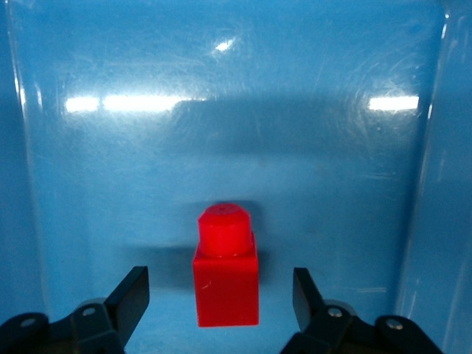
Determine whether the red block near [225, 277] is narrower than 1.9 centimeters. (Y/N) N
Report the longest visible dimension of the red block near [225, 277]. 6.1 centimeters
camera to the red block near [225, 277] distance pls 13.6 centimeters
